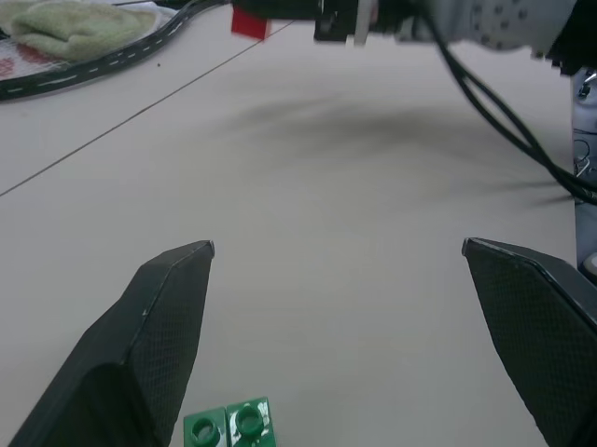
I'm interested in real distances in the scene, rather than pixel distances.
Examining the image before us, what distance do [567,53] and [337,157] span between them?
7.08 inches

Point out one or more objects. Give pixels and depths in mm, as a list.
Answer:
- green cube [232,423]: 143 mm

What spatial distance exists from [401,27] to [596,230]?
0.191 m

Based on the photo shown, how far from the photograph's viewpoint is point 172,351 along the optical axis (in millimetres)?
71

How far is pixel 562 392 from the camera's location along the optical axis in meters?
0.065

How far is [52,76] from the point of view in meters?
0.396

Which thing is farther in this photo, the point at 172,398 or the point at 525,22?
the point at 525,22

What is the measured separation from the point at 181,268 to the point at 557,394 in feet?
0.251

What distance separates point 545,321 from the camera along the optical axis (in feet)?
0.227

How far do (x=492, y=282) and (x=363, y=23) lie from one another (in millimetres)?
233

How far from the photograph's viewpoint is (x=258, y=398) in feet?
0.498

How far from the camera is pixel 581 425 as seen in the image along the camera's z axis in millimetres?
61

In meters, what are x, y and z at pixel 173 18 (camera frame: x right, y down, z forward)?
(-0.171, -0.285, 0.499)

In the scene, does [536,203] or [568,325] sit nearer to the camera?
[568,325]

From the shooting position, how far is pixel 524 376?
0.076m

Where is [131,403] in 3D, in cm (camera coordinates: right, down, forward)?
(-2.8, 3.0, 6.0)

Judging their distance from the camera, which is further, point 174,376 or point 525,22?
point 525,22

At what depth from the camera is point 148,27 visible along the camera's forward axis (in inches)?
18.44
